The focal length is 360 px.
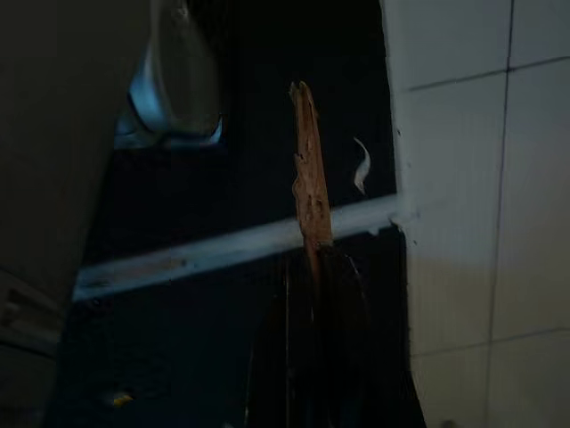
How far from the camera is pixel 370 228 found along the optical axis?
1.770 feet

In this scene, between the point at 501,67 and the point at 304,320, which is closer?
the point at 304,320

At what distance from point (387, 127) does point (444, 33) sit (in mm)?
145

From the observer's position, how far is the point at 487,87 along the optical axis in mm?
508

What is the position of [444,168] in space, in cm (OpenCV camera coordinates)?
(23.2, -5.9, 52.5)

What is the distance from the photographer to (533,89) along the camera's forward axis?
1.685 feet

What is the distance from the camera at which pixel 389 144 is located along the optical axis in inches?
20.02

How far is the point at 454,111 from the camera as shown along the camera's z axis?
51.0 cm

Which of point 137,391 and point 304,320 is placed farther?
point 137,391

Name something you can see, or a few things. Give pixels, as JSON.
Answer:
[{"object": "brown splintered stick", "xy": [310, 169]}]

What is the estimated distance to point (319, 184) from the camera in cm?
12.2

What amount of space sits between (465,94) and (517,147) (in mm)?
113

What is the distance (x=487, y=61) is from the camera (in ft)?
1.643

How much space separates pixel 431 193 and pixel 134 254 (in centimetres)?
44.7

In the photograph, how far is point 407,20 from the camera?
0.480 m

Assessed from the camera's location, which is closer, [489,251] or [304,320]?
[304,320]

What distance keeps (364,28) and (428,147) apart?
18.4cm

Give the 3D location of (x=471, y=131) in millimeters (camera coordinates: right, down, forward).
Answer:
(267, -111, 517)
